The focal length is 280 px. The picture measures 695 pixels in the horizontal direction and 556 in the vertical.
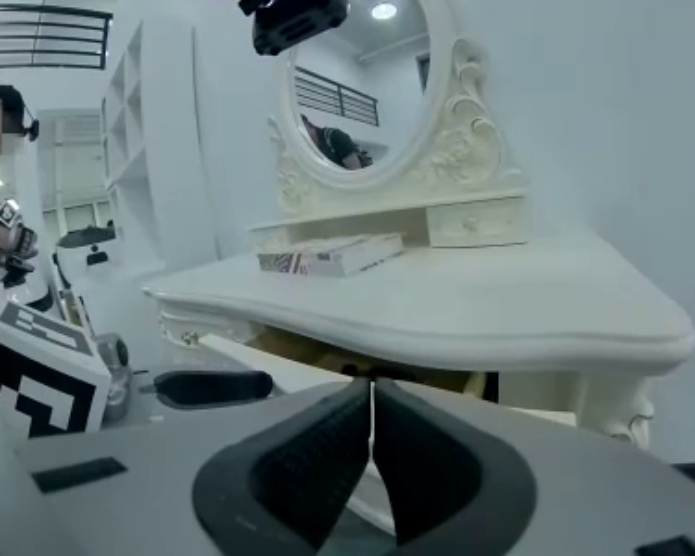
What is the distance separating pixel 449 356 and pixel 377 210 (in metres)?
0.399

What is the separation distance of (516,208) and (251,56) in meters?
1.036

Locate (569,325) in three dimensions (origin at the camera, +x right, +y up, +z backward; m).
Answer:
(0.154, -0.037, -0.162)

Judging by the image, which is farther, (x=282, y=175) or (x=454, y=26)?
(x=282, y=175)

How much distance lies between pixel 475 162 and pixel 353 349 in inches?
18.11

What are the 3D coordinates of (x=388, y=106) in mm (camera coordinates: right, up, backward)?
(99, 432, -621)

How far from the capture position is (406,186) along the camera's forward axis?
0.609 meters

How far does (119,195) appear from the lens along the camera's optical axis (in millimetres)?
1374

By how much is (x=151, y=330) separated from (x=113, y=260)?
1.387m

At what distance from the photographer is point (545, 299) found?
210 mm

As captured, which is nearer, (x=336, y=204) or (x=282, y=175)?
(x=336, y=204)

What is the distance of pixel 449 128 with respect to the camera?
510 millimetres

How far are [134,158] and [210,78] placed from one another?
0.510 m

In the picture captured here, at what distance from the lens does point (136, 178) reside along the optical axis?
4.548 ft

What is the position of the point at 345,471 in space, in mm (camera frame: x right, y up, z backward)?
(-1, -65, -86)

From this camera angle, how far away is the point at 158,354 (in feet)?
3.431

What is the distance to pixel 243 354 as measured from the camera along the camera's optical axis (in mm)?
310

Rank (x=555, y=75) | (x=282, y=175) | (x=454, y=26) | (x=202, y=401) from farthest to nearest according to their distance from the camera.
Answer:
(x=282, y=175)
(x=454, y=26)
(x=555, y=75)
(x=202, y=401)

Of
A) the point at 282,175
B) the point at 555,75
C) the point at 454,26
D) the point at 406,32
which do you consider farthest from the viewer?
the point at 282,175

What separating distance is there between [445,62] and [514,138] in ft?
0.715

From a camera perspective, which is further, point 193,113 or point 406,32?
point 193,113

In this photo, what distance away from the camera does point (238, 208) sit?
1072 millimetres

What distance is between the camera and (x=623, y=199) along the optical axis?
14.68 inches
